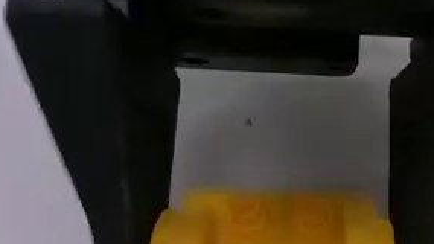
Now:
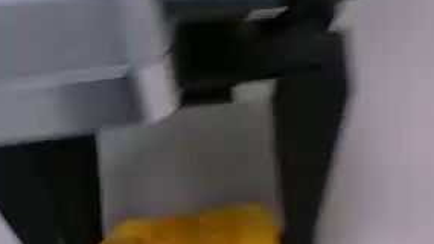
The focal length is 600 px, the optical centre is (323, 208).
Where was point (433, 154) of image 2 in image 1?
out of view
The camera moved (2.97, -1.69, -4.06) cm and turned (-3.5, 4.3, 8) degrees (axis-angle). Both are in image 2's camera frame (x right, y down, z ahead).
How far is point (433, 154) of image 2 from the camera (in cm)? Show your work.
In image 1: out of view, so can't triangulate
Depth ≈ 23.0 cm
